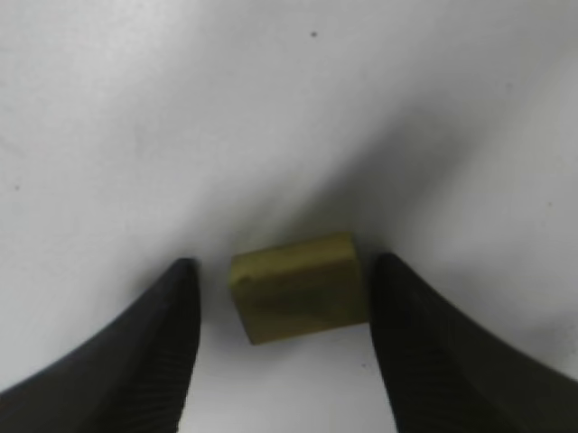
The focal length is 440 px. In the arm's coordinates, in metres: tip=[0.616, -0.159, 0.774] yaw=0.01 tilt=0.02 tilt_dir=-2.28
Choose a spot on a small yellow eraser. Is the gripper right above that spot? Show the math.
Small yellow eraser: at (298, 287)
Spot straight below the gripper: (286, 292)
Gap right in the image ≈ 0.002 m
Gap up in the image ≈ 0.010 m
Image right, in the arm's axes = (cos(yaw), sin(yaw)) = (cos(0.01), sin(0.01)) = (1.000, 0.010)
Image up, in the arm's axes = (-sin(yaw), cos(yaw)) = (-0.010, 1.000)
Move = gap right × image right + gap up × image up = 0.002 × (1.000, 0.010) + 0.010 × (-0.010, 1.000) = (0.002, 0.010) m
New position = tip + move = (0.616, -0.159) + (0.002, 0.010) = (0.618, -0.149) m
Length of the move = √(0.002² + 0.010²) = 0.010 m
Lined up (within 0.02 m)? 0.010 < 0.02, so yes
